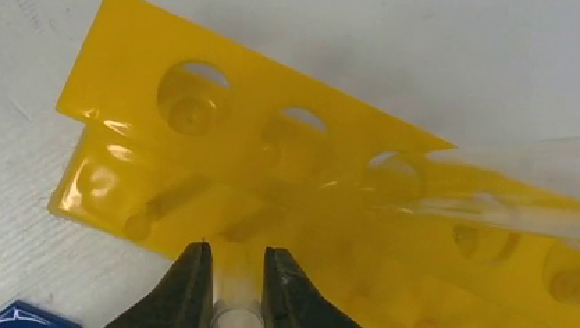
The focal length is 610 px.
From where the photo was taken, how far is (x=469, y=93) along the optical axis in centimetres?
28.5

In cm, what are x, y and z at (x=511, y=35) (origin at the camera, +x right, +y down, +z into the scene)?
(10.2, -6.0, 29.0)

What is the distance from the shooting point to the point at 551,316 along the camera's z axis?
0.19 meters

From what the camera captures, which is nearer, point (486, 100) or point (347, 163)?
point (347, 163)

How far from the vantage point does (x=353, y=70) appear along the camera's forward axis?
274mm

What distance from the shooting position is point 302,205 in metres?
0.18

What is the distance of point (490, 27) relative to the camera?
28.8 cm

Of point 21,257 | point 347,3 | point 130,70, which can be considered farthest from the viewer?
point 347,3

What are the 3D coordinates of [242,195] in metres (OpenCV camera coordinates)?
(-0.014, 0.009, 0.174)

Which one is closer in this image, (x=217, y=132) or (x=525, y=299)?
(x=217, y=132)

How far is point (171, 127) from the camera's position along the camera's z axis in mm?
170

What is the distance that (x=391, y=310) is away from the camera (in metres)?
0.19

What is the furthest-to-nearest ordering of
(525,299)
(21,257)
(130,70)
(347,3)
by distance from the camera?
1. (347,3)
2. (21,257)
3. (525,299)
4. (130,70)

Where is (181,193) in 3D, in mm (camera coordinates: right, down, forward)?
(-32, 9, 175)

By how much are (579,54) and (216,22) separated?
0.17 meters

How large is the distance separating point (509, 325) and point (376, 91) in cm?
12.0

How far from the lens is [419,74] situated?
280 millimetres

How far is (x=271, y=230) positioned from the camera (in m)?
0.18

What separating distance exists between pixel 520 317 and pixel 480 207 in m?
0.07

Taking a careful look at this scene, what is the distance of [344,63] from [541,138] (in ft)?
0.33

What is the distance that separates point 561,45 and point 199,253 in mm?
232

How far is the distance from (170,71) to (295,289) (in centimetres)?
8.5

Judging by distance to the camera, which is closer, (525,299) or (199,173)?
(199,173)
